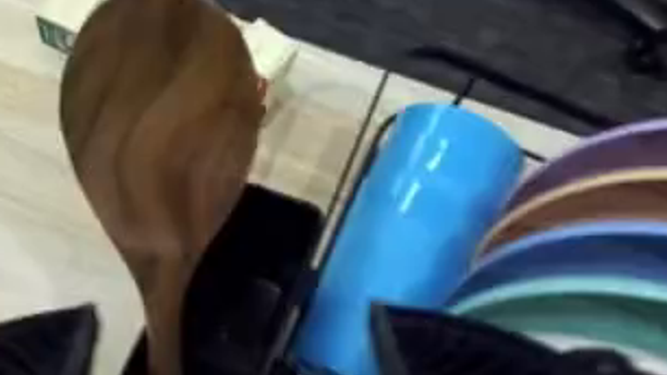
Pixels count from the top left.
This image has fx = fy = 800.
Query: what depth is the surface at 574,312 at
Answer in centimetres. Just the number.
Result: 32.8
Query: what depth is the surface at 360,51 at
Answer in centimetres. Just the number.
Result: 161.3
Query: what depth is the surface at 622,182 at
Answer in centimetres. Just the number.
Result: 34.8
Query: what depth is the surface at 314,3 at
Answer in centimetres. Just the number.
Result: 163.8
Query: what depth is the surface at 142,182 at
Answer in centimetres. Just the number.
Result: 28.1
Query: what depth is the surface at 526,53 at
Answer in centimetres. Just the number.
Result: 169.5
